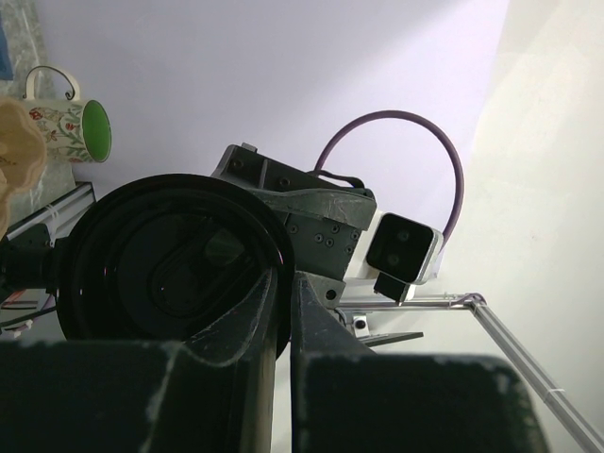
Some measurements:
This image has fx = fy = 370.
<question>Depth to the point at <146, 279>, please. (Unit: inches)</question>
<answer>6.2 in</answer>
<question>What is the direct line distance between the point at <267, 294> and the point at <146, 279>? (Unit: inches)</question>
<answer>3.0 in</answer>
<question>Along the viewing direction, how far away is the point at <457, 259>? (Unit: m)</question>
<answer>0.956 m</answer>
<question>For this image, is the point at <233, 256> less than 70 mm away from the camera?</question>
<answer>no</answer>
